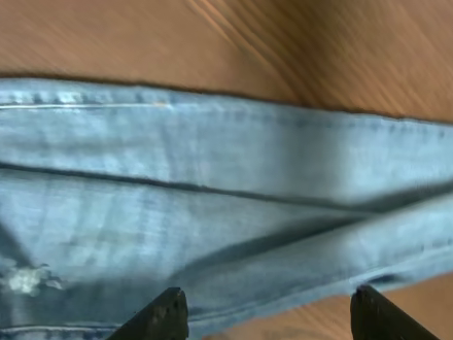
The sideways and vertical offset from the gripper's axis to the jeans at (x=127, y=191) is 13 cm to the left and 6 cm down.
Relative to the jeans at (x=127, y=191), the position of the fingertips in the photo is lower.
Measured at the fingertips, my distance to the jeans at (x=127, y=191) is 24 cm.
